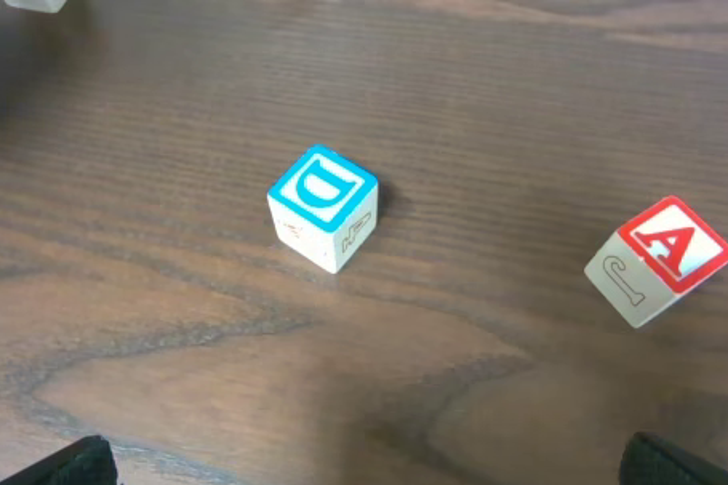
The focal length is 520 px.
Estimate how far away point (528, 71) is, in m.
0.246
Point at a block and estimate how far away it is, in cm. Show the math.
Position in the image: (664, 250)
Edge pixels: (629, 221), (684, 296)
Size in the image = √((684 - 629)² + (296 - 221)²) = 93 px
True size ≈ 3.0 cm
Distance = focal length × true size / size in the image = 520 × 3.0 / 93 = 16.8 cm
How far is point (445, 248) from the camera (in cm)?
20.4
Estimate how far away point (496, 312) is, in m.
0.192
